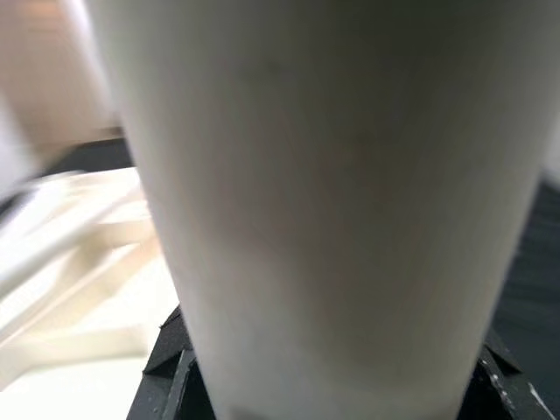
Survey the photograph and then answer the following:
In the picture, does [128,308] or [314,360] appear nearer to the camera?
[314,360]

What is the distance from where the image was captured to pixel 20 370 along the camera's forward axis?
273 millimetres

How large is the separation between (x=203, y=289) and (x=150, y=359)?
0.02 metres

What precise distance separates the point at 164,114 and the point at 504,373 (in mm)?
74

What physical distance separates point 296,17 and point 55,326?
348mm

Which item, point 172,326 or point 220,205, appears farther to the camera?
point 172,326

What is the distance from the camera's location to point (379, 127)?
0.139 feet

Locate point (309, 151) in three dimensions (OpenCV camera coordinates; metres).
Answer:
(0.004, -0.007, 0.043)

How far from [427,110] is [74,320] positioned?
1.120 ft

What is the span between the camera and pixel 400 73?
40 millimetres

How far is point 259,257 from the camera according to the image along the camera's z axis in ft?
0.16

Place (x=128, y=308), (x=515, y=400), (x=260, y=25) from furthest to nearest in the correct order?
(x=128, y=308), (x=515, y=400), (x=260, y=25)

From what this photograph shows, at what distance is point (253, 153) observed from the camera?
4.4cm

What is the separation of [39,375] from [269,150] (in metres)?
0.33

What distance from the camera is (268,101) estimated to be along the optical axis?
0.04 meters

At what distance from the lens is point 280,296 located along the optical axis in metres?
0.05

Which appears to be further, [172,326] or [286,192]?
[172,326]

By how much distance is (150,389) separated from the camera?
2.48 inches

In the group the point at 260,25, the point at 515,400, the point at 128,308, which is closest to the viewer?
the point at 260,25

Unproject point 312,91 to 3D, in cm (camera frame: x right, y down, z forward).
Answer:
(0.4, -1.3, 4.1)

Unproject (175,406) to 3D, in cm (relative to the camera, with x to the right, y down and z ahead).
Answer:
(-1.7, 3.4, 6.0)

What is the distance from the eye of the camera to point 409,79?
0.04 m
